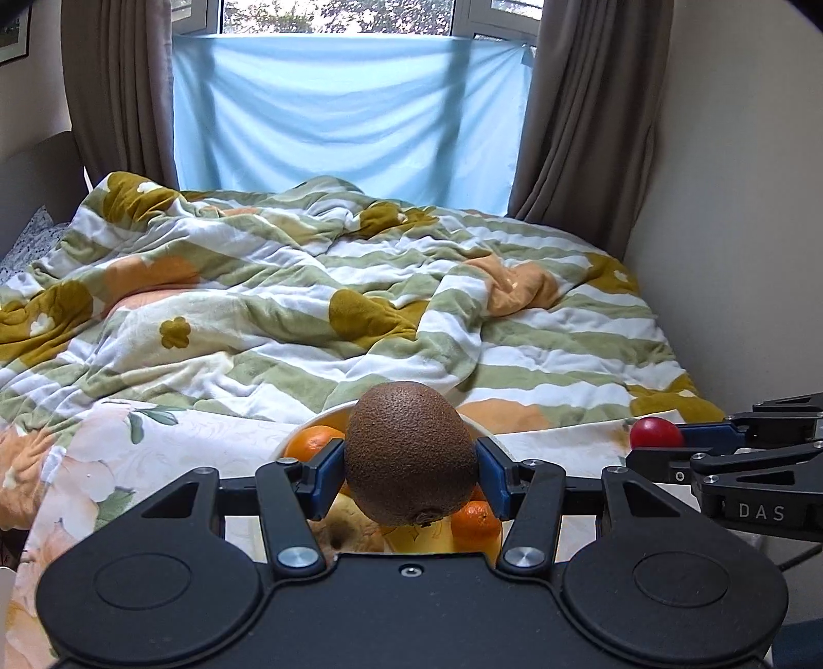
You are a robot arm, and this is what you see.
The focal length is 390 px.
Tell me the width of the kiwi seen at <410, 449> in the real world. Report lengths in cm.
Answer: 5
